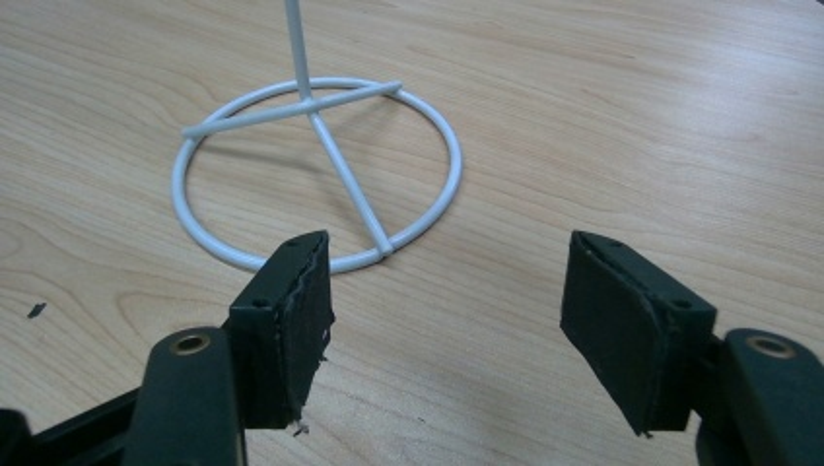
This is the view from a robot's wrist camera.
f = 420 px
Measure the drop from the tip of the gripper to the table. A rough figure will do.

I'd estimate 2 inches.

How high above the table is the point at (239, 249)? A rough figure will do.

It's 0 inches up.

